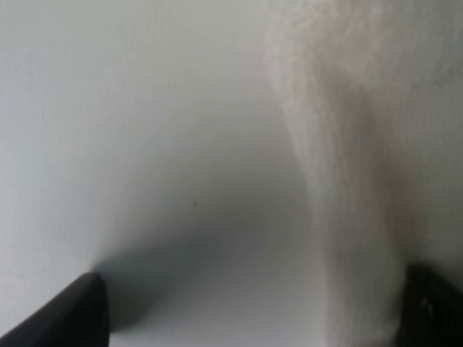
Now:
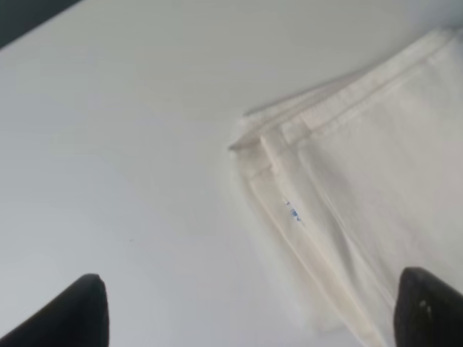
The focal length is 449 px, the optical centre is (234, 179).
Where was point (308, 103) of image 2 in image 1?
out of view
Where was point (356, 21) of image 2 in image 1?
out of view
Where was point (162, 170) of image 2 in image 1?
out of view
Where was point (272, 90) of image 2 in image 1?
out of view
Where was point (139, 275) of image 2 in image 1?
out of view
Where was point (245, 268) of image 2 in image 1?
out of view
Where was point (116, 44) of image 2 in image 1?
out of view
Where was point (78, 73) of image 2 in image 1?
out of view
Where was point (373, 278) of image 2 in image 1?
out of view
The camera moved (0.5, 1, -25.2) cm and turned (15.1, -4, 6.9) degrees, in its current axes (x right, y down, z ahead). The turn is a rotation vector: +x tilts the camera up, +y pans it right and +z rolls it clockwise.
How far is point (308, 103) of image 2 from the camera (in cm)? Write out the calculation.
Same point in image 1: out of view, so can't triangulate
Estimated depth: about 32.9 cm
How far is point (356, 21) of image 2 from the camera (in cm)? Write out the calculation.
Same point in image 1: out of view, so can't triangulate
Estimated depth: about 33.2 cm
